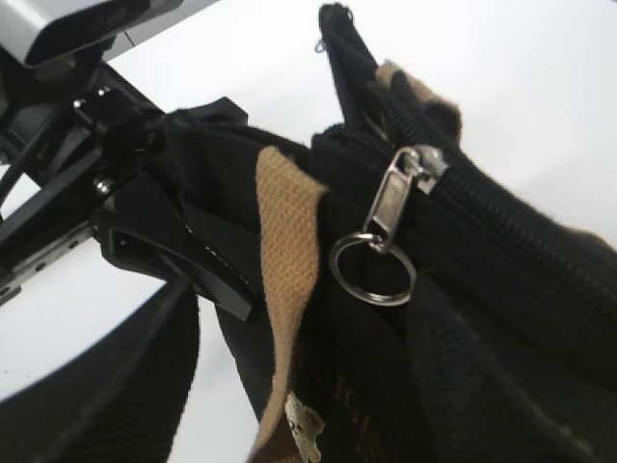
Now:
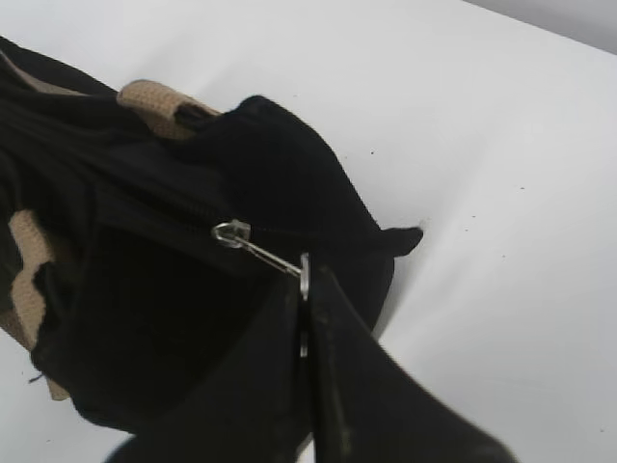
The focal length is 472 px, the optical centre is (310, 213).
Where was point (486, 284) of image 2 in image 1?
out of view
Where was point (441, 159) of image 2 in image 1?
out of view
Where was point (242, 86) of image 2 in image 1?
[563, 190]
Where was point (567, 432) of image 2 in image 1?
out of view
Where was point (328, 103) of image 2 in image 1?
out of view
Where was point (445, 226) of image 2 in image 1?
out of view
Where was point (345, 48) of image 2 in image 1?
out of view
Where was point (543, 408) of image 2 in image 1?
out of view
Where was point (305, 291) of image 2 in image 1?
on the gripper
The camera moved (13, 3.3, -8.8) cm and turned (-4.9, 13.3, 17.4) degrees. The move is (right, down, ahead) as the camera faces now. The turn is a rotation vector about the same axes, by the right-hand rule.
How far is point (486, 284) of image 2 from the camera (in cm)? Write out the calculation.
Match in image 1: out of view, so can't triangulate
Depth by eye: about 29.1 cm
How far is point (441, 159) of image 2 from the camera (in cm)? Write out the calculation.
Match in image 1: out of view, so can't triangulate
Depth by eye: about 33.1 cm
